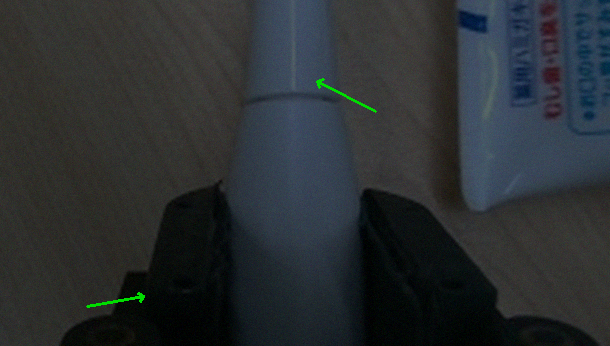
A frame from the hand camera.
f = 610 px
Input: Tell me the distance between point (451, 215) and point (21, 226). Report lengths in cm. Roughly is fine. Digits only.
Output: 8
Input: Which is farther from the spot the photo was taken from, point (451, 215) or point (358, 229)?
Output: point (451, 215)
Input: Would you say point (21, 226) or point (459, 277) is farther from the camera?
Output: point (21, 226)
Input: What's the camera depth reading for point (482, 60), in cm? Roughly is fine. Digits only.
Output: 11
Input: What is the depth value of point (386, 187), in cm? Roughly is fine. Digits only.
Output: 12
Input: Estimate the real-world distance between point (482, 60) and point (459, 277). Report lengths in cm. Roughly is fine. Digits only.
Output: 5
